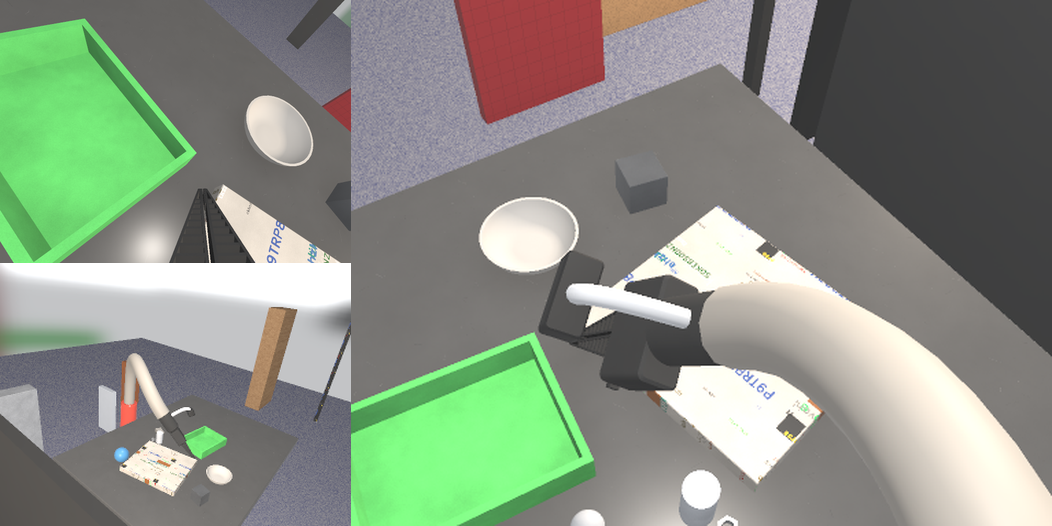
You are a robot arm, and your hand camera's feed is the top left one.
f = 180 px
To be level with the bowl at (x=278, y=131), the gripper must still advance 9.0 cm.
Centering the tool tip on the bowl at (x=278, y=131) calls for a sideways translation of 11.2 cm to the right.
